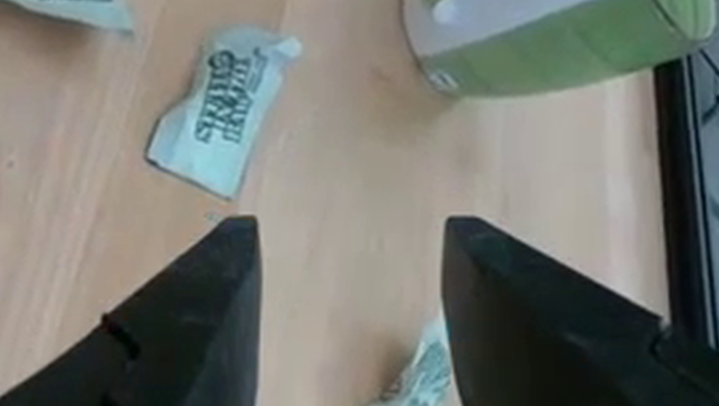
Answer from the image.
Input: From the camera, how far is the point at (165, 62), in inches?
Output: 10.4
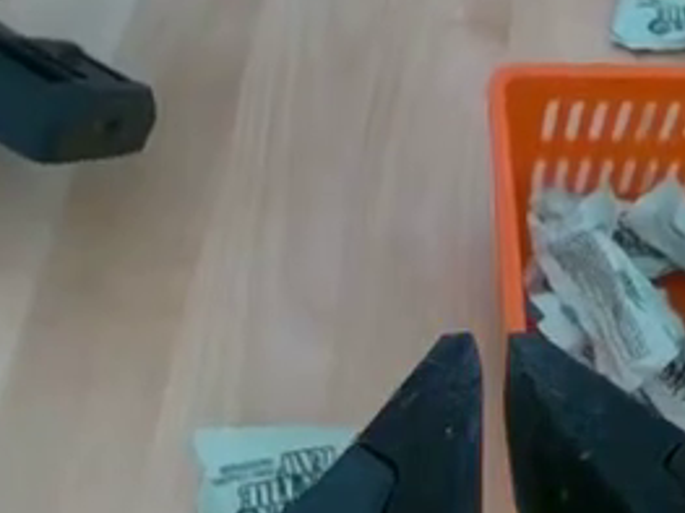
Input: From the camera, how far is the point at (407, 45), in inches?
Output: 12.0
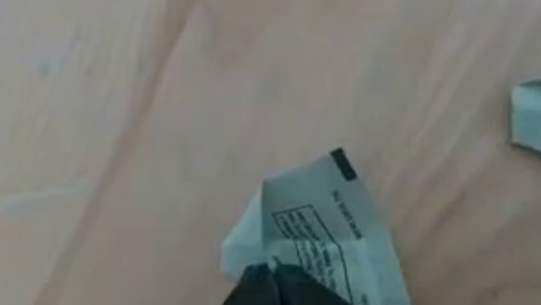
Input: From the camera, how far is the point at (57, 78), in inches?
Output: 5.0
